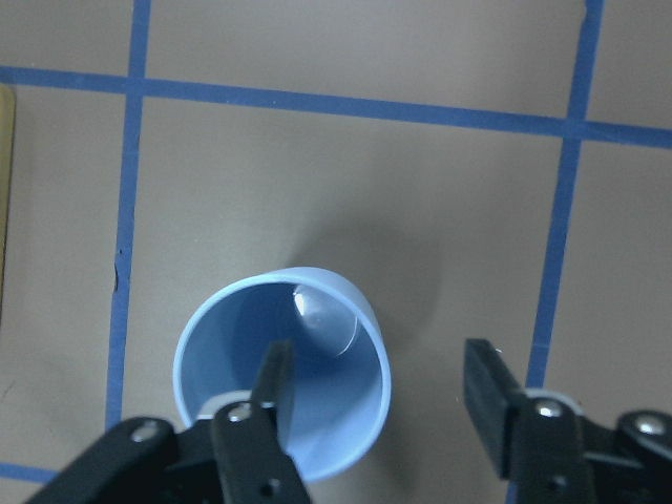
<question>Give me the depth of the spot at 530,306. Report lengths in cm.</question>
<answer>about 28 centimetres</answer>
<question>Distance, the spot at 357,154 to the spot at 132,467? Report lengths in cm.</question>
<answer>about 21 centimetres</answer>
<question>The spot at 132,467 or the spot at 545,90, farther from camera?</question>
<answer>the spot at 545,90</answer>
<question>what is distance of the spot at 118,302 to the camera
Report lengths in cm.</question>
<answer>about 30 centimetres</answer>
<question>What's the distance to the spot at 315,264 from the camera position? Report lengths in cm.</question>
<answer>about 28 centimetres</answer>
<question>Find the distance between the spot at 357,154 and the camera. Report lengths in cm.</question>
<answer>about 28 centimetres</answer>
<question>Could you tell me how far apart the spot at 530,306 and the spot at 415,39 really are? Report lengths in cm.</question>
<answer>about 16 centimetres</answer>
